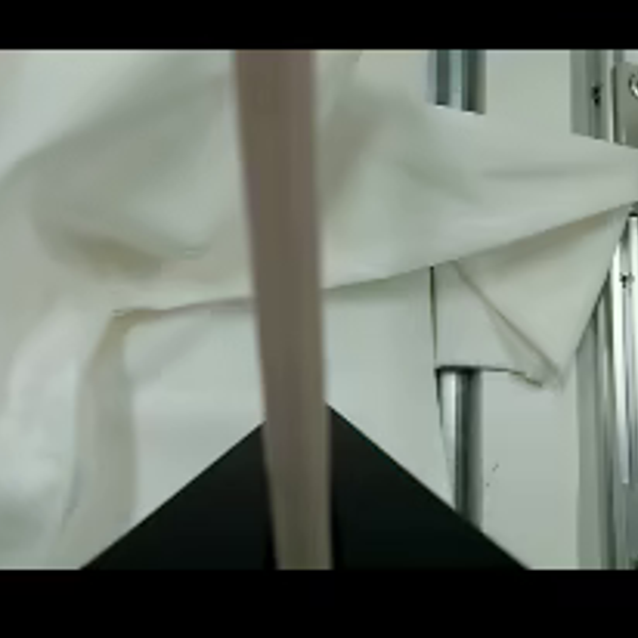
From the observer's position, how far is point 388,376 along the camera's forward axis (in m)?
0.399

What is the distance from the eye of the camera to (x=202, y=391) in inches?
14.53

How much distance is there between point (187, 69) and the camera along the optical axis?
381 mm

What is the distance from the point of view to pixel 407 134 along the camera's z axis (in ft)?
1.379

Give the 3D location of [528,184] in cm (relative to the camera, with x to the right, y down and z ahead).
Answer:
(11.5, -7.5, 41.7)

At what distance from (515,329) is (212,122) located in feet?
0.662

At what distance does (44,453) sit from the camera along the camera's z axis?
0.336m

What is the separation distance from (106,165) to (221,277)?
0.080 m

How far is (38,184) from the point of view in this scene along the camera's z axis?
35.5cm

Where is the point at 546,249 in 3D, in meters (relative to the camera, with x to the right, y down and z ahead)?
(0.130, -0.040, 0.430)

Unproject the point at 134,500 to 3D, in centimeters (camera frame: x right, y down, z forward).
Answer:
(-8.8, 8.6, 35.1)

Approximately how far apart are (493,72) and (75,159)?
0.831 ft

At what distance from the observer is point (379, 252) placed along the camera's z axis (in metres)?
0.408

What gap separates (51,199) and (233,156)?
0.096m

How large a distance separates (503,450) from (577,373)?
6.7 centimetres

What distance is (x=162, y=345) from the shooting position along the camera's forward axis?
1.208ft

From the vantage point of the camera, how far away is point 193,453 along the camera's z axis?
0.362 metres

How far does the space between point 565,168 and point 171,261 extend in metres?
0.221
